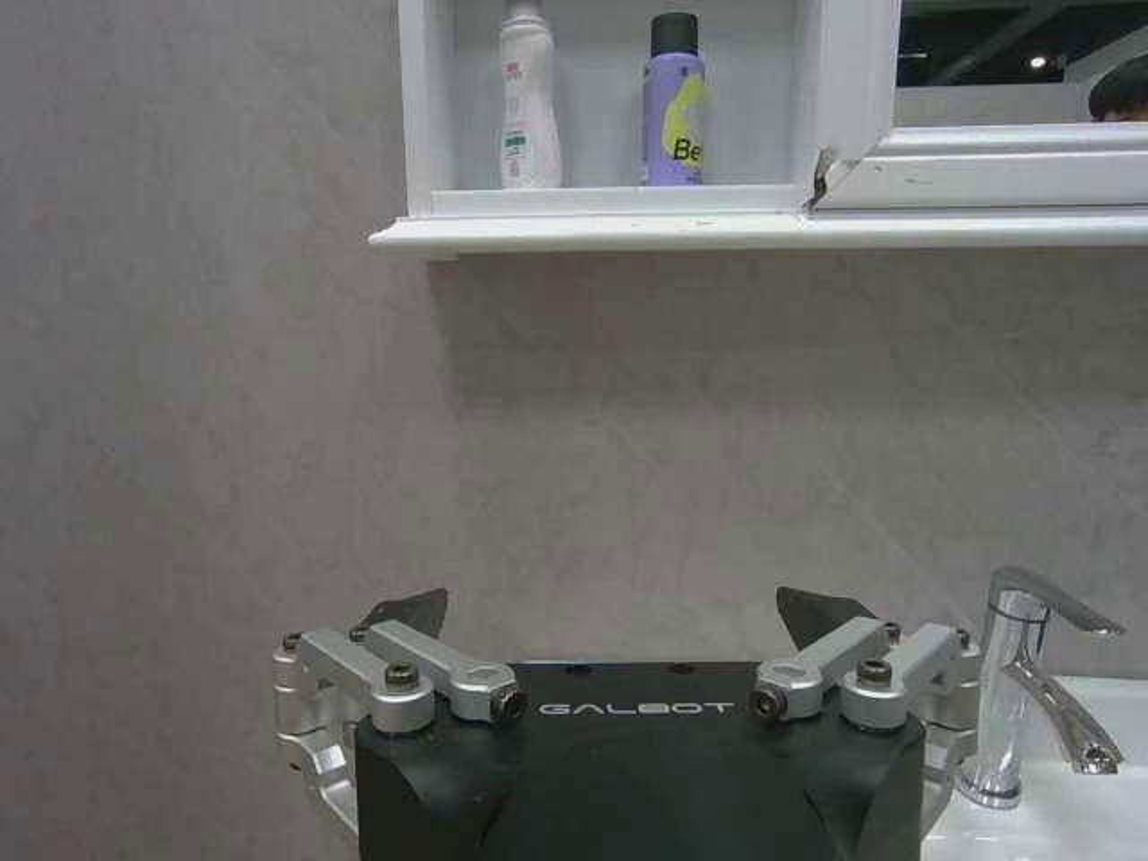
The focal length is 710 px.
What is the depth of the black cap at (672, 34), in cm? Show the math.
Real size ≈ 3.1 cm
Opposite edges: (652, 34), (696, 34)
Size in pixels = 696 − 652 = 44 px
Depth = focal length × real size / size in pixels = 710 × 3.1 / 44 = 50.0 cm
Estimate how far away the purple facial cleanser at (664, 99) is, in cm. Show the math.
Real size ≈ 4.2 cm
Opposite edges: (644, 99), (703, 100)
Size in pixels = √((703 − 644)² + (100 − 99)²) = 59 px
Depth = focal length × real size / size in pixels = 710 × 4.2 / 59 = 50.5 cm
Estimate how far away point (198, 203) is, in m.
0.617
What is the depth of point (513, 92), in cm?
50.9
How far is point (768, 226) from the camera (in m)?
0.462
